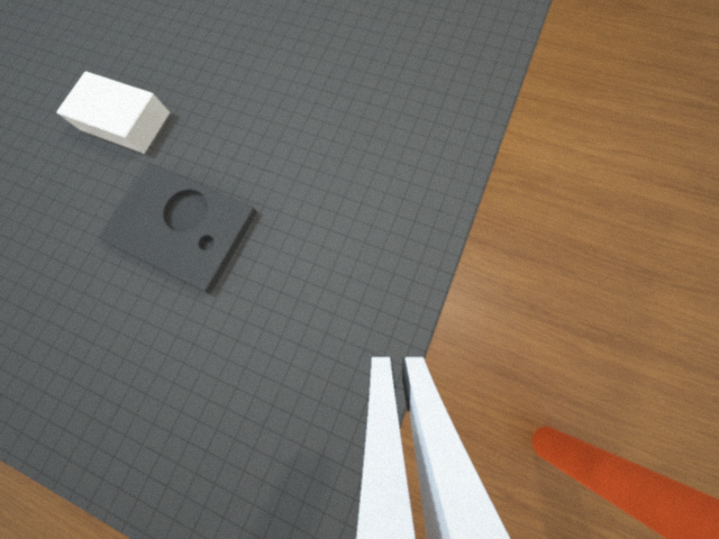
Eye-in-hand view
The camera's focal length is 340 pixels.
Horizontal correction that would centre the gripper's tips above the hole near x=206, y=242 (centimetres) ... 15.5
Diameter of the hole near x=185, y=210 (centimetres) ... 3.4
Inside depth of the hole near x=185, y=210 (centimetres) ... 0.6
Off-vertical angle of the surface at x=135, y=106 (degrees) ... 89
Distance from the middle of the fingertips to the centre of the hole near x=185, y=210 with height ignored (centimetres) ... 18.5
